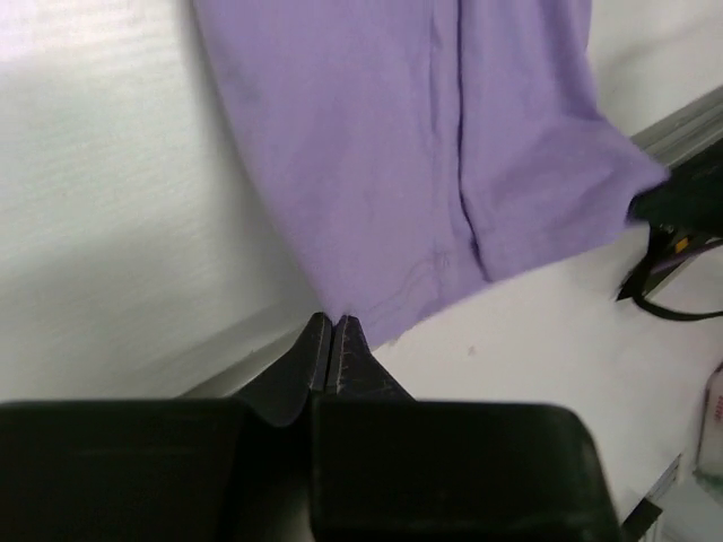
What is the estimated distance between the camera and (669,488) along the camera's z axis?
0.705m

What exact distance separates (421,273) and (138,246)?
13.5 centimetres

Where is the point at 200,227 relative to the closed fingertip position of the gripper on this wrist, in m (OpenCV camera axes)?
(-0.055, -0.036, 0.025)

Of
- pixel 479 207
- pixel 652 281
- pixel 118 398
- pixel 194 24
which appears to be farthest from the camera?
pixel 652 281

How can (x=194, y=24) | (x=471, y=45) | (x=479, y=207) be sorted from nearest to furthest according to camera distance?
(x=194, y=24)
(x=471, y=45)
(x=479, y=207)

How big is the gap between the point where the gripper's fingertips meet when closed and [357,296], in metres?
0.059

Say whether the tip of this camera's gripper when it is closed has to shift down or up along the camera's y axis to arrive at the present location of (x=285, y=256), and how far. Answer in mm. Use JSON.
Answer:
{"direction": "up", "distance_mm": 25}

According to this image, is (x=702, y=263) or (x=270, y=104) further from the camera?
(x=702, y=263)

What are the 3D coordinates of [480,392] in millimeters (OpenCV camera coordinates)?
(90, 83, 312)

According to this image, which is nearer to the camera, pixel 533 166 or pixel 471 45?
pixel 471 45

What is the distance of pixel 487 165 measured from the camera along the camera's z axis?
0.238 metres

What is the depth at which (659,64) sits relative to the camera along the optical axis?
0.321 metres

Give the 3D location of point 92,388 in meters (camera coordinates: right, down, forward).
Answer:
(-0.101, 0.044, 0.170)

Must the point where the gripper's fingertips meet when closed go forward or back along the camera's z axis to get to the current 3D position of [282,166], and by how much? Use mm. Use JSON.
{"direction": "forward", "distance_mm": 24}

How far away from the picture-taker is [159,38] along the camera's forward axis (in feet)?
0.483

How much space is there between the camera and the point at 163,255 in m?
0.170

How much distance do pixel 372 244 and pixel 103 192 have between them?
111mm

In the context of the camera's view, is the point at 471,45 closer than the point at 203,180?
No

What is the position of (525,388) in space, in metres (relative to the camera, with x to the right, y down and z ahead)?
(0.136, 0.089, 0.347)

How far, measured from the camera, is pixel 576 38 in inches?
9.26

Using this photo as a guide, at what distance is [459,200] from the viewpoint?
0.236 m

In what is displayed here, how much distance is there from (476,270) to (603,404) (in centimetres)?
29.5

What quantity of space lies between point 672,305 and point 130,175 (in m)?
0.519

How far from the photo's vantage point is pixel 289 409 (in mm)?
72

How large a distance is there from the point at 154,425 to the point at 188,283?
6.10 inches

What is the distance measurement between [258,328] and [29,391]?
87mm

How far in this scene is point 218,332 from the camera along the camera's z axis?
192mm
